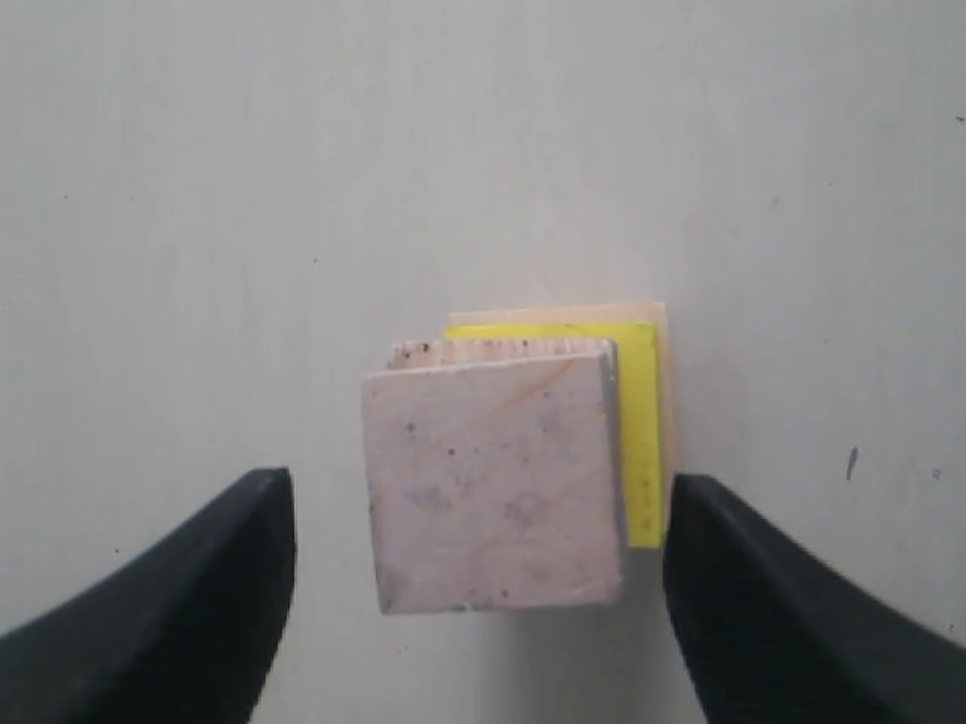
- Which side of the yellow cube @ (645, 438), left or right as the camera sees it, would you poke so that it slides closer to the top cube @ (497, 483)? Answer in JSON.
- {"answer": "right"}
- Seen from the wrist camera, if the arm fetches the yellow cube @ (645, 438) and brings it back to the gripper's starting point, is the trip back a move to the left? Answer in JSON.
- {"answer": "yes"}
- Would `dist(the yellow cube @ (645, 438)) < dist(the top cube @ (497, 483))` evaluate to true, with dist measured from the camera? Answer in JSON.
- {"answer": "no"}
- Suppose a depth sensor's output is colored so far things are bright and near things are dark. Which of the yellow cube @ (645, 438) or the top cube @ (497, 483) shows up darker? Answer in JSON.
- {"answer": "the top cube"}
